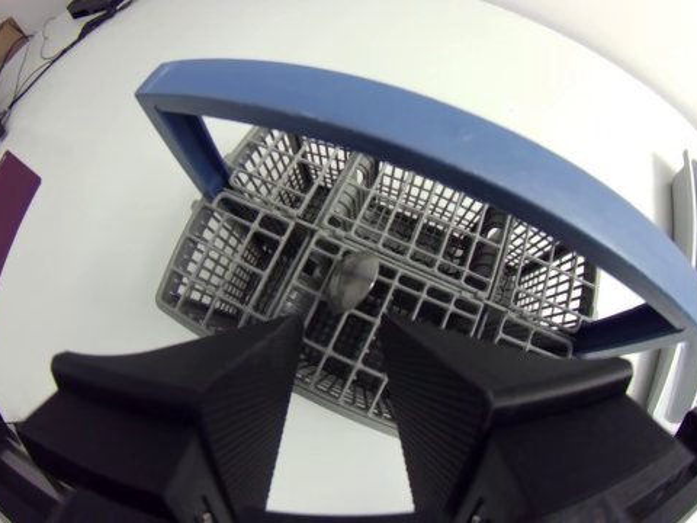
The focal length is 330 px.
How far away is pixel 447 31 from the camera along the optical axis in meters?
0.364

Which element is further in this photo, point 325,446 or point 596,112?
point 596,112

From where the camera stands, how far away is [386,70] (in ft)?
1.119

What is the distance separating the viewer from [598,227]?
2.09 inches

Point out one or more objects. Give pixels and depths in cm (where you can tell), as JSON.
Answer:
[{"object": "basket", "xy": [241, 284]}, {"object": "handle", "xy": [429, 146], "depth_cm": 5.9}]

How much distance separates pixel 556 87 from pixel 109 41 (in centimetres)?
79.3

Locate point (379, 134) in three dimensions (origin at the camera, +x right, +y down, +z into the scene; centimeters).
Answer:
(0.6, -2.5, 6.1)

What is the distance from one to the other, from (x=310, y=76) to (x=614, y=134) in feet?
1.528

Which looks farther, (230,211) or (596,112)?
(596,112)

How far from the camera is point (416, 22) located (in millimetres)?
370

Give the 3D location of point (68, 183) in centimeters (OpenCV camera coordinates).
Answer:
(-38.1, -9.7, 31.9)

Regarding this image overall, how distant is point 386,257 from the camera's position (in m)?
0.154

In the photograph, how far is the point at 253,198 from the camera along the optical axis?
166 mm

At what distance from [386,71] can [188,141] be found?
0.300m

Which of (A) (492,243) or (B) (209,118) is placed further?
(B) (209,118)

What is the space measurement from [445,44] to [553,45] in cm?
20.5

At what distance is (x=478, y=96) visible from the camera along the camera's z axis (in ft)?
1.076

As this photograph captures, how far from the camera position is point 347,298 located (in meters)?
0.139
